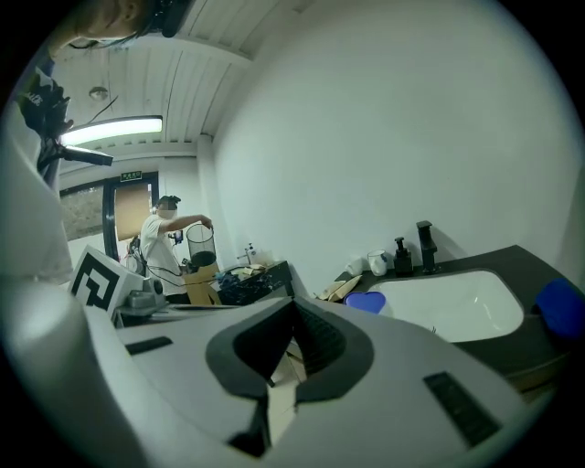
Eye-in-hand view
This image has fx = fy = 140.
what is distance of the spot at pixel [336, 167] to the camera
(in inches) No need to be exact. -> 23
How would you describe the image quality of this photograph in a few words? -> Slightly soft, with strong fisheye distortion.
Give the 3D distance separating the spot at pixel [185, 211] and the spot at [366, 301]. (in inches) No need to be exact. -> 88
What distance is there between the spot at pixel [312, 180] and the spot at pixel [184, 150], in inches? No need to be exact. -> 88
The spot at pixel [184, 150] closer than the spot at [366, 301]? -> no
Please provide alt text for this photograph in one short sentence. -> A wide-angle view past a gripper shows a white sink on a dark counter and a person holding a basket in the background.
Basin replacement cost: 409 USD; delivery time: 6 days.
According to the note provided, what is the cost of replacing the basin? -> The cost of replacing the basin is 409 USD.
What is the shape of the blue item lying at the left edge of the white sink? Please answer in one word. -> Heart
